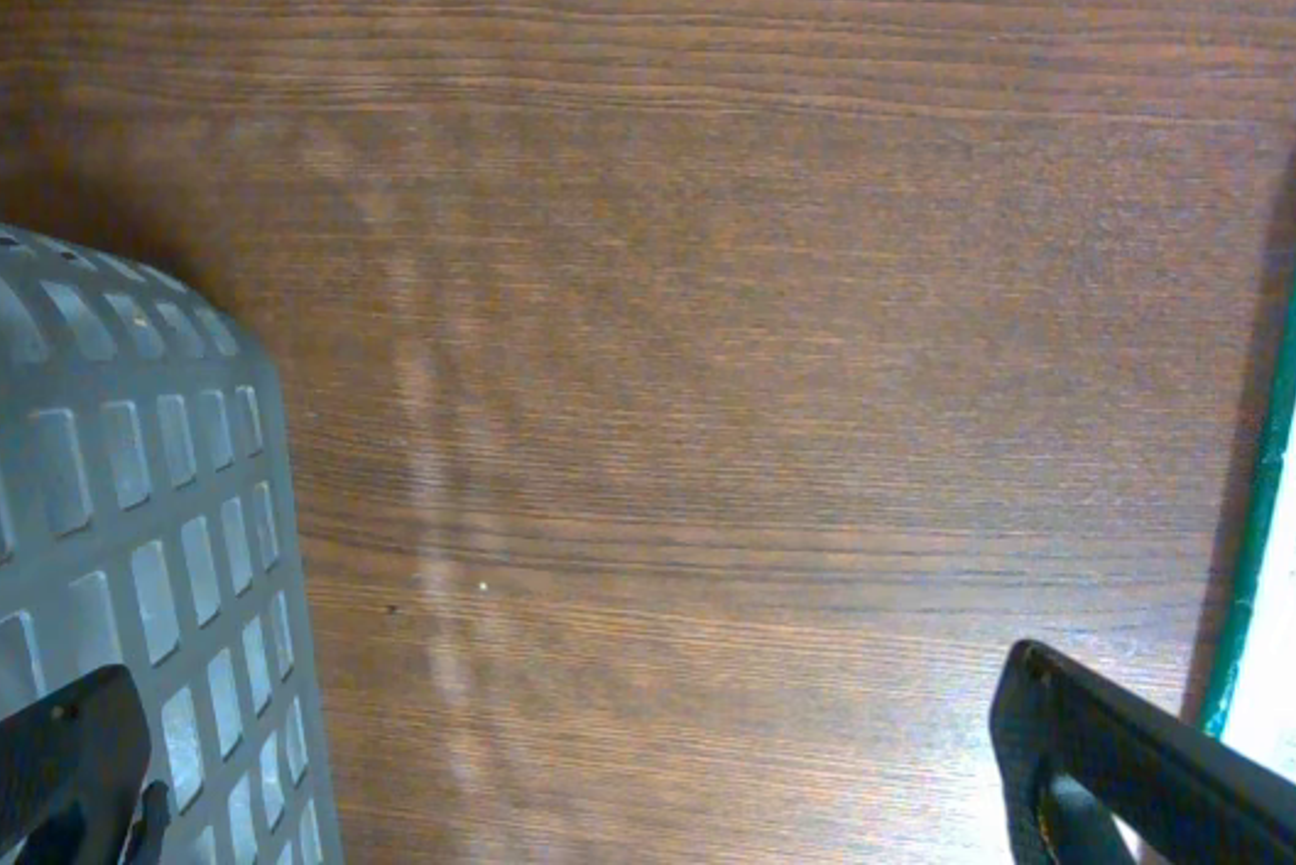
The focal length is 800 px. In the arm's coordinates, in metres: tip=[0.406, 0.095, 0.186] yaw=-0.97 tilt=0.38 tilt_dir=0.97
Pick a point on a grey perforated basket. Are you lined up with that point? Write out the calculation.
Grey perforated basket: at (28, 486)
Where the gripper would land: (625, 463)
Offset right in the picture ≈ -0.107 m
Offset up in the picture ≈ 0.015 m, after correcting for the viewing angle (in raw pixels, the point is below the landing spot)
Picture right, in the arm's axes = (cos(yaw), sin(yaw)) = (cos(-0.97), sin(-0.97)) = (0.565, -0.825)
Picture up, in the arm's axes = (-sin(yaw), cos(yaw)) = (0.825, 0.565)
Move = offset right * picture right + offset up * picture up = -0.107 * (0.565, -0.825) + 0.015 * (0.825, 0.565) = (-0.048, 0.097) m
Target = tip + move = (0.406, 0.095) + (-0.048, 0.097) = (0.358, 0.192) m
Length of the move = sqrt((-0.048)^2 + 0.097^2) = 0.108 m
Lined up (within 0.02 m)? 0.108 >= 0.02, so no
